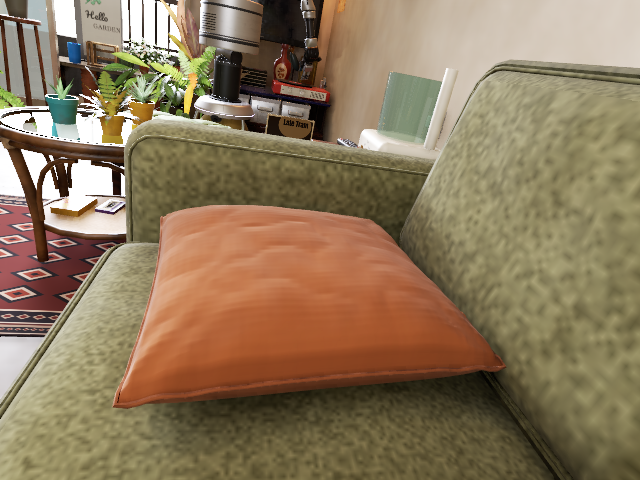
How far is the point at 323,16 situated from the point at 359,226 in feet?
9.806

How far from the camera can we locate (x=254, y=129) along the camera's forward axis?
2.782m

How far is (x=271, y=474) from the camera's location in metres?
0.318

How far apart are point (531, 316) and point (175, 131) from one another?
559 millimetres

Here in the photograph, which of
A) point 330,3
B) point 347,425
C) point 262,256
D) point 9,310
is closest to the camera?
point 347,425

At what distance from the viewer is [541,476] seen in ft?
1.199

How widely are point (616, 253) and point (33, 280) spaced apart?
136.7 cm

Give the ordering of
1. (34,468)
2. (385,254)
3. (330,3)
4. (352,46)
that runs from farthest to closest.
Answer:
(330,3)
(352,46)
(385,254)
(34,468)

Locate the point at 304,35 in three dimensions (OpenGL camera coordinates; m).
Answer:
(-0.116, 1.531, -2.922)

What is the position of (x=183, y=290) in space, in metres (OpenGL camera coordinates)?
(-0.130, -0.048, -0.372)

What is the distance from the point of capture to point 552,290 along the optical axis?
36.9 centimetres

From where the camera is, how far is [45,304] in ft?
3.490

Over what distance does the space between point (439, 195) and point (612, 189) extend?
26.2 cm

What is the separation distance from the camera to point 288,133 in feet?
8.542

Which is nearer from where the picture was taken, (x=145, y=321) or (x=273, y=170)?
(x=145, y=321)

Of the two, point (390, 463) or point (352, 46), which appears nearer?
point (390, 463)

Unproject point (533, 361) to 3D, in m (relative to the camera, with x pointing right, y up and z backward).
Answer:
(0.203, -0.116, -0.372)

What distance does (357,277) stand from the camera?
16.47 inches

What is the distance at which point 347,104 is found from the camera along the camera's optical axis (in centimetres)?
235.0

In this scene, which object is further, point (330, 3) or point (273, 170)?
point (330, 3)

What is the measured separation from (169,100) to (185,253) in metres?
2.532

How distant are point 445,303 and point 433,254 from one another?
140 millimetres

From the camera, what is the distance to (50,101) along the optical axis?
111.9 cm
